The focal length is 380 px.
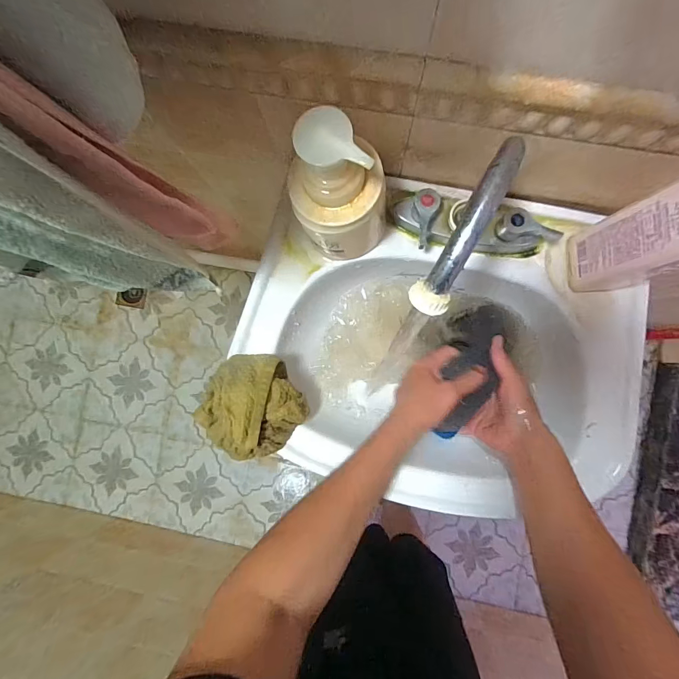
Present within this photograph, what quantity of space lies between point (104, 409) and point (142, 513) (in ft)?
1.188

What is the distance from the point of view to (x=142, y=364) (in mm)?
1273

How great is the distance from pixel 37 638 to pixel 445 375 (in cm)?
98.6

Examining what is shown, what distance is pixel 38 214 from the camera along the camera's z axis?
0.207 metres

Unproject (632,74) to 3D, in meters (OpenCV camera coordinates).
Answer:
(0.206, -0.185, 0.267)

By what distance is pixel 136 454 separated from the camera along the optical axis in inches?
49.39

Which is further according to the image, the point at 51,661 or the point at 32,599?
the point at 32,599

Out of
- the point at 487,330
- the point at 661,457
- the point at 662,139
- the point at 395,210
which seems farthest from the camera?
the point at 661,457

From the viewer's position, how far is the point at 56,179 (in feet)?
0.651

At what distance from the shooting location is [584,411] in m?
0.463

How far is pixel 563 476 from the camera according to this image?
380 mm

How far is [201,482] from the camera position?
1.229 metres

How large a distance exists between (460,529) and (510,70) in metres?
1.229

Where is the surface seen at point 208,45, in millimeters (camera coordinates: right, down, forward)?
(-106, -238, 309)

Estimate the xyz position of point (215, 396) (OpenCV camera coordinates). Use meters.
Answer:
(-0.145, 0.066, 0.443)

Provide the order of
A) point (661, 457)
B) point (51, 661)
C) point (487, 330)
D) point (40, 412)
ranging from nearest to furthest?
1. point (487, 330)
2. point (51, 661)
3. point (661, 457)
4. point (40, 412)

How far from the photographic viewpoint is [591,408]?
45.9 centimetres

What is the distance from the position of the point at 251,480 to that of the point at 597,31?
1.250 m

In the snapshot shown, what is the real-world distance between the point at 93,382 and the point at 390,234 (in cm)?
121.1

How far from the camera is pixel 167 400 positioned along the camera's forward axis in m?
1.263

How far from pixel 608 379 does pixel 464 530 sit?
919mm

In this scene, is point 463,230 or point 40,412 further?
point 40,412

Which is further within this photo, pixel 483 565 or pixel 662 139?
pixel 483 565
